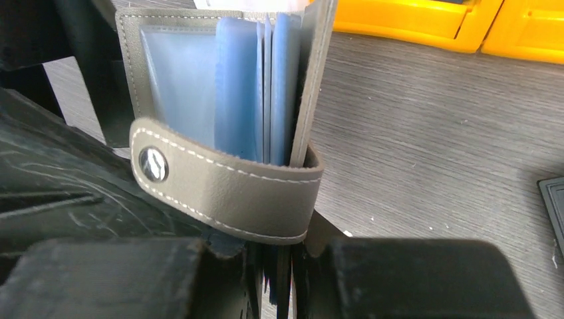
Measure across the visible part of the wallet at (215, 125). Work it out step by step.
Physical size ≈ 4.8 cm
Opposite edges: (130, 129), (311, 121)
Size in the image = √((311 − 130)² + (129 − 121)²) = 181 px
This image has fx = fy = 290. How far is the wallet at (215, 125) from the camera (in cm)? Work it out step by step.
Distance = focal length × physical size / size in the image = 290 × 4.8 / 181 = 7.7 cm
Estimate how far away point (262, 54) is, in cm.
7.5
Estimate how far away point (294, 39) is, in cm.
7.5
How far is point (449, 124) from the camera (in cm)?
21.9
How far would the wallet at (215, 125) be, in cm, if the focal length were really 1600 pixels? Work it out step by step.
Distance = focal length × physical size / size in the image = 1600 × 4.8 / 181 = 42.4 cm
